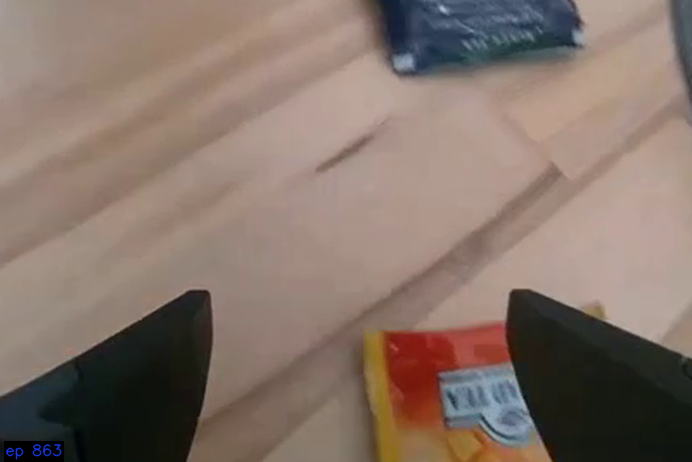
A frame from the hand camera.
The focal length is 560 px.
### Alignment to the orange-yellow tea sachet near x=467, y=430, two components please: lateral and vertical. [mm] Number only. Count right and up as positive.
25, -32

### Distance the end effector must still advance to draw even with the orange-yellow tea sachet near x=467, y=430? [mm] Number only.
7

